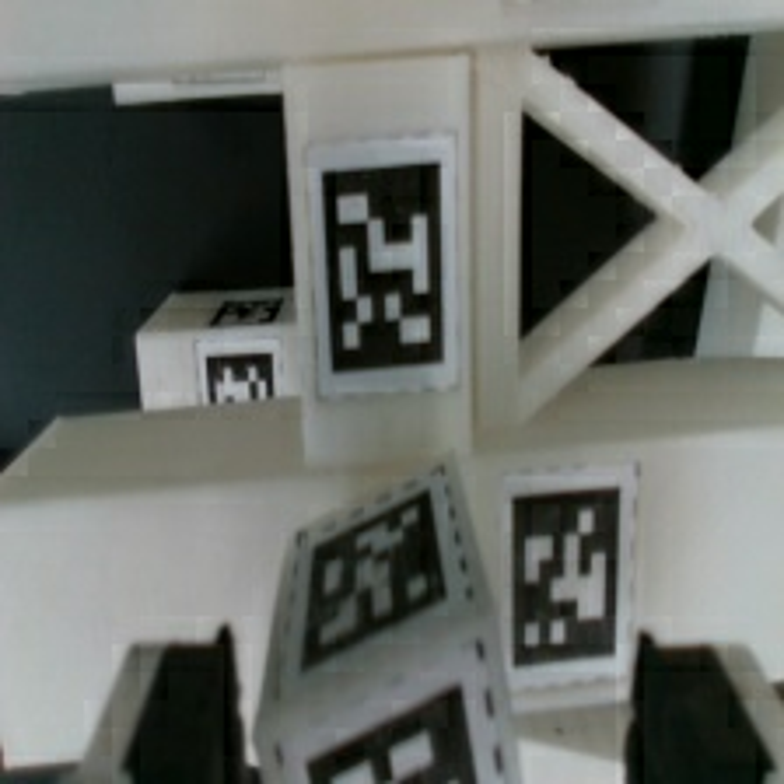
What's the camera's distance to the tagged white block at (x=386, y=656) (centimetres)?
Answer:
6.7 centimetres
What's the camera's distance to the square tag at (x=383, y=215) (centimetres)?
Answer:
9.3 centimetres
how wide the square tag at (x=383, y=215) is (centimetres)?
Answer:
2.4 centimetres
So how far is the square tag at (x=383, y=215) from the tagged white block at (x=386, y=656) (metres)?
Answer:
0.043 metres
